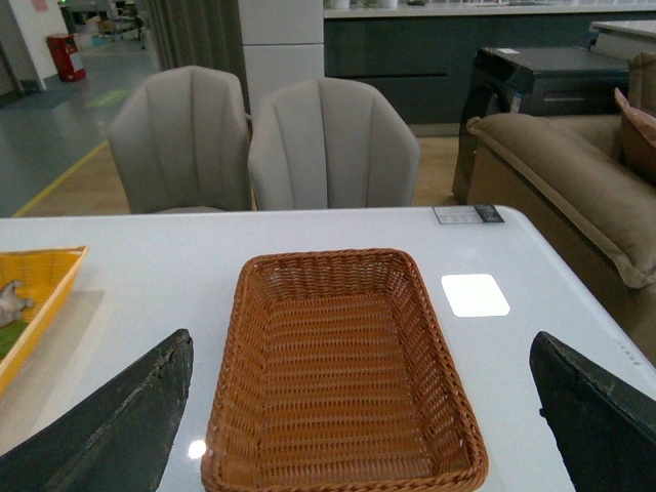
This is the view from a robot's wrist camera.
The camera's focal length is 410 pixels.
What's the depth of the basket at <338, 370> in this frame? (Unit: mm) 492 mm
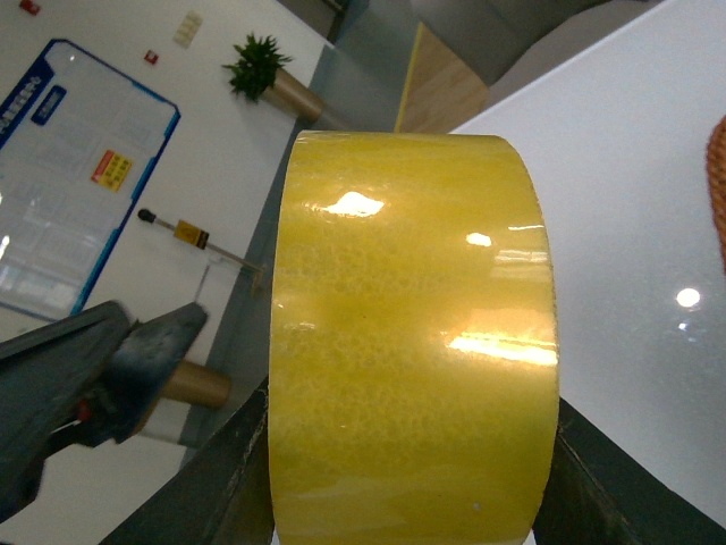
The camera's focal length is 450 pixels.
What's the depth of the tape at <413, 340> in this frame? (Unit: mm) 72 mm
